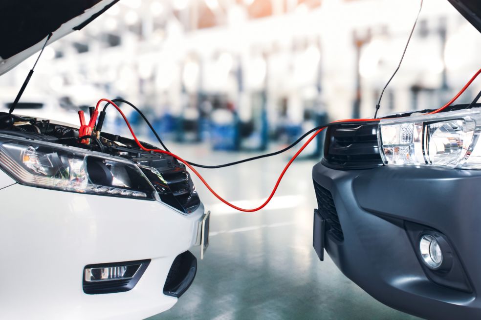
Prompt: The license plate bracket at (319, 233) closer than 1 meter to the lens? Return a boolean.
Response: False

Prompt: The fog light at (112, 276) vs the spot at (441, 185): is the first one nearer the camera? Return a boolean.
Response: False

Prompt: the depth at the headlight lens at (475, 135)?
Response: Around 106.6 centimeters

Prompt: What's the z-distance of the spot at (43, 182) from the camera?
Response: Around 112.9 centimeters

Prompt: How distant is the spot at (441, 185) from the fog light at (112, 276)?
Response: Around 93.8 centimeters

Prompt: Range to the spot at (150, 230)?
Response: Around 123.2 centimeters

